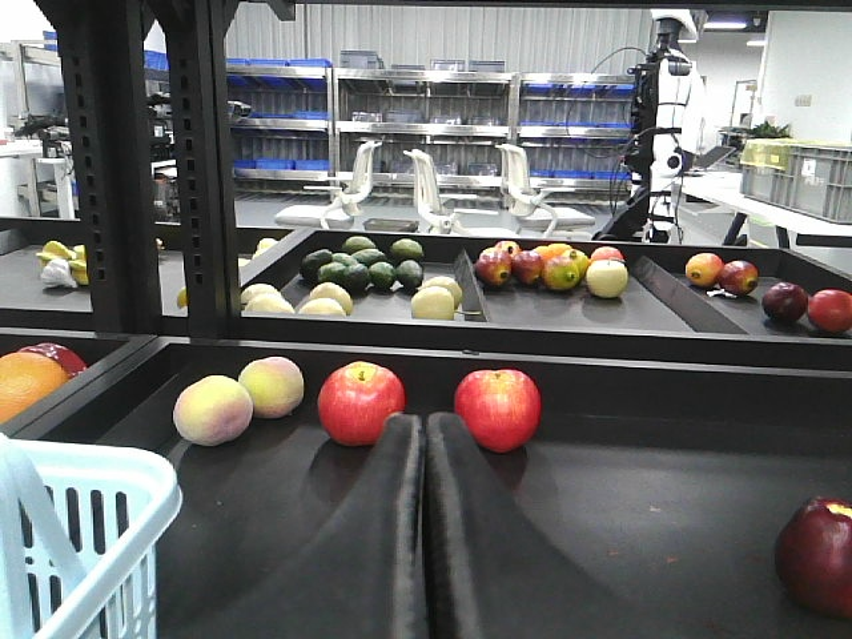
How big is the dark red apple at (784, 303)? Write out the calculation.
Actual span ~ 7.2 cm
Opposite edges: (784, 282), (784, 322)
Apparent span = 322 - 282 = 40 px
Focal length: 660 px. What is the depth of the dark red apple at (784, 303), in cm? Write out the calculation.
Depth = focal length * actual span / apparent span = 660 * 7.2 / 40 = 118.8 cm
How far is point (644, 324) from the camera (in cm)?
119.9
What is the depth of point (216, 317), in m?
0.876
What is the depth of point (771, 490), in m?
0.675
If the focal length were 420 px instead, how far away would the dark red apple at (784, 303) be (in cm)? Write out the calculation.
Depth = focal length * actual span / apparent span = 420 * 7.2 / 40 = 75.6 cm
